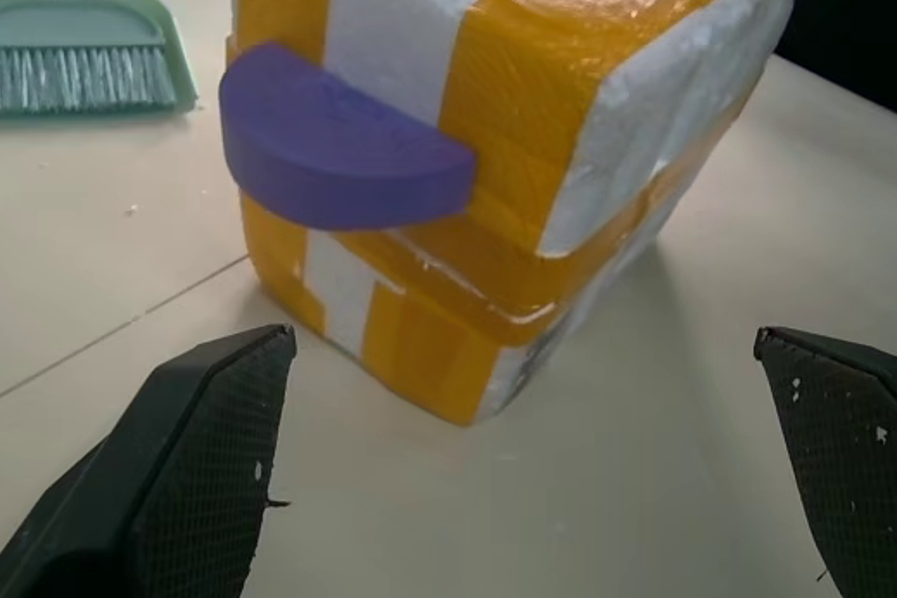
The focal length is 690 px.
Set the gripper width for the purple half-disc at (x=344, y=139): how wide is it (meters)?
0.047 meters
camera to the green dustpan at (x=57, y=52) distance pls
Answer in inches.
16.4 inches
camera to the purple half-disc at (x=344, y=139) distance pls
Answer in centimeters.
20.7 centimeters
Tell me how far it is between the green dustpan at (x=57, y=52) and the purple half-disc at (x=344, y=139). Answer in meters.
0.317 meters
